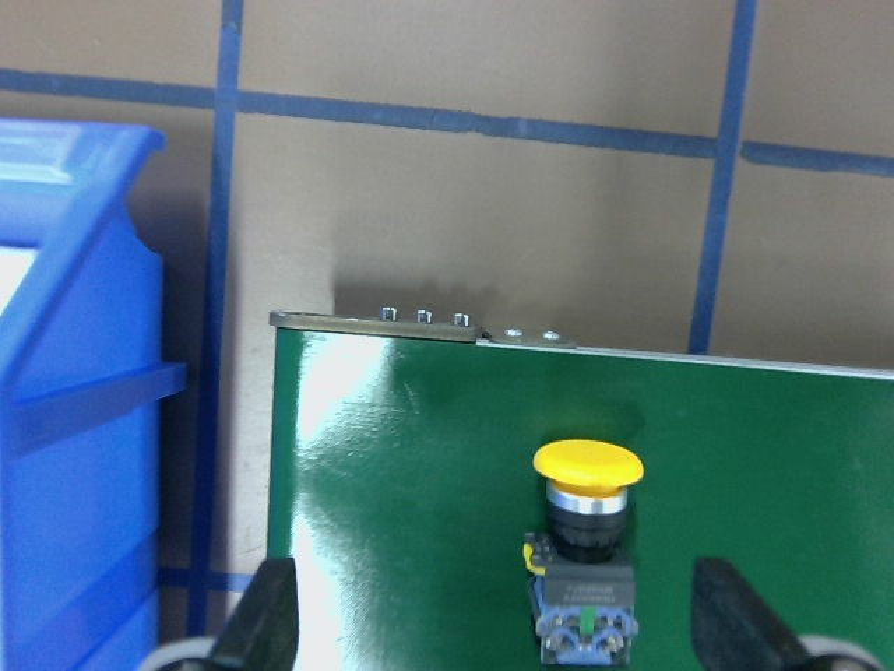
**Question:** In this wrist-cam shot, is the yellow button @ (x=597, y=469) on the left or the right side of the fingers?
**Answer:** Right.

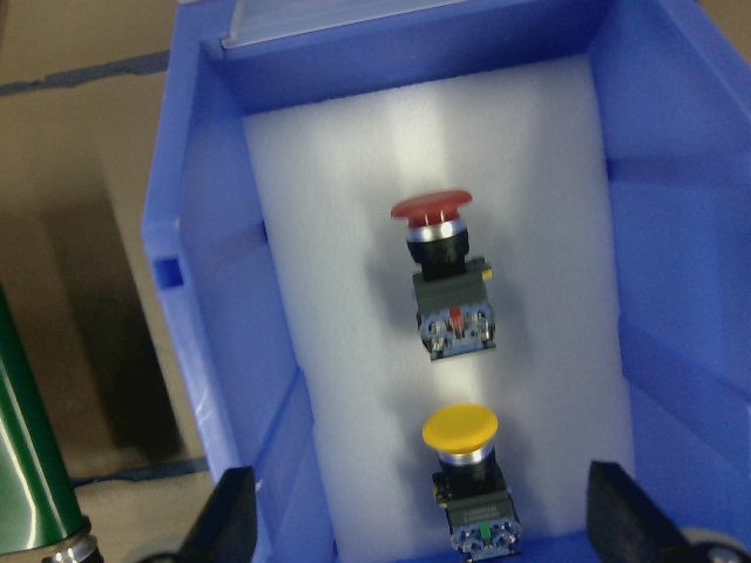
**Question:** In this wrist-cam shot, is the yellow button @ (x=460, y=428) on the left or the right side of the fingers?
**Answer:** Right.

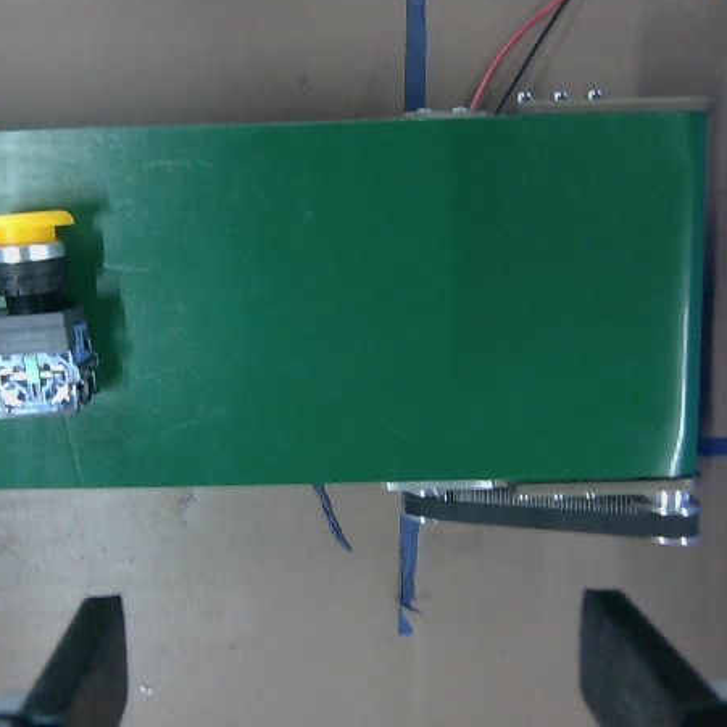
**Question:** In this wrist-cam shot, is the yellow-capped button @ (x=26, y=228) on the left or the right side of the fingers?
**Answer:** Left.

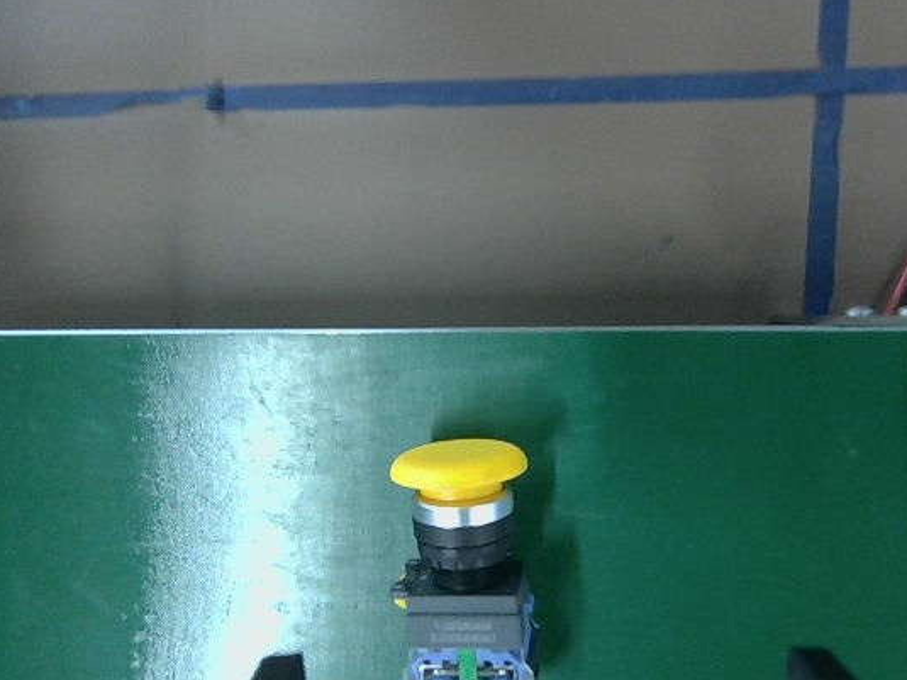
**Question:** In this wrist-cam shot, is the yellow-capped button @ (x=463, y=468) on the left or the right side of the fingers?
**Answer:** Left.

